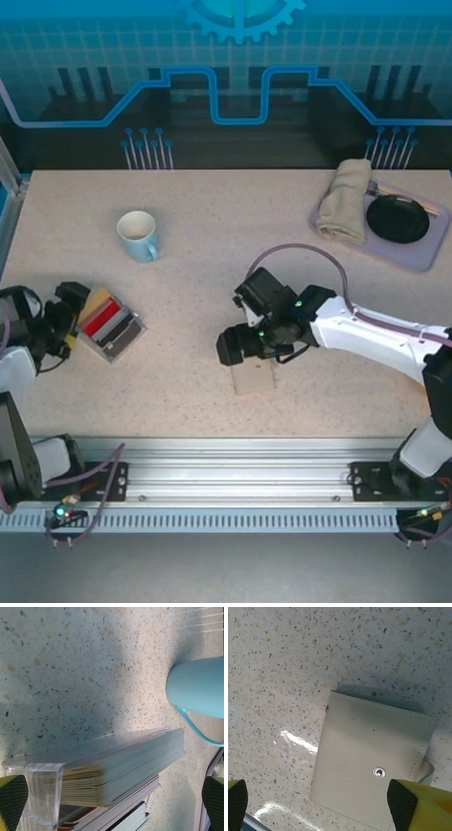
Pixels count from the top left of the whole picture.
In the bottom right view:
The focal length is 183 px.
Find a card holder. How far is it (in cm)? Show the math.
Location: (370, 766)
Edges: (318, 746), (433, 771)
Span in the image = √((433 - 318)² + (771 - 746)²) = 118 px
True span ≈ 9.2 cm
Depth = focal length · true span / span in the image = 183 · 9.2 / 118 = 14.3 cm
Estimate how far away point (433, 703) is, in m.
0.135
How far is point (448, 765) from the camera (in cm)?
13.8
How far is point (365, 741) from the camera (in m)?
0.140
